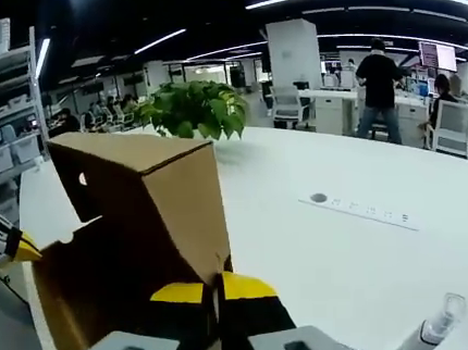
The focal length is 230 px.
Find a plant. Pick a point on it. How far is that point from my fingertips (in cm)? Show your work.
Where the fingertips would meet: at (231, 269), depth ≈ 12.8 cm
Plant: at (209, 108), depth ≈ 69.3 cm
Forward = object depth − fingertip depth = 69.3 − 12.8 = 56.5 cm
Right of the fingertips ≈ -1.9 cm
Down from the fingertips ≈ -26.6 cm
Straight-line distance = √(forward² + right² + down²) = √(56.5² + (-1.9)² + (-26.6)²) = 62.5 cm
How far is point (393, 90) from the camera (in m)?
1.846
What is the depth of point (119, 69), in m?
5.695
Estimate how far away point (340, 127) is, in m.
2.715
